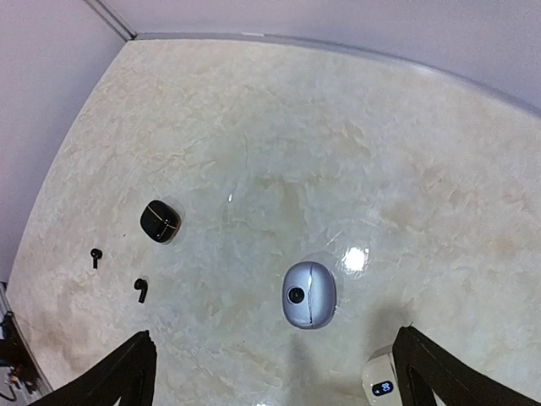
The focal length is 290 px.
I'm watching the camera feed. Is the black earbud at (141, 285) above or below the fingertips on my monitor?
above
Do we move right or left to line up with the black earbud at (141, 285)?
left
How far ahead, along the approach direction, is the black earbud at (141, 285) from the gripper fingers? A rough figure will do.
19 centimetres
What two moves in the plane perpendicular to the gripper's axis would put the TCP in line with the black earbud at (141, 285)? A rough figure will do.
17 centimetres left, 15 centimetres down
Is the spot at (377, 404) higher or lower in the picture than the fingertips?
lower
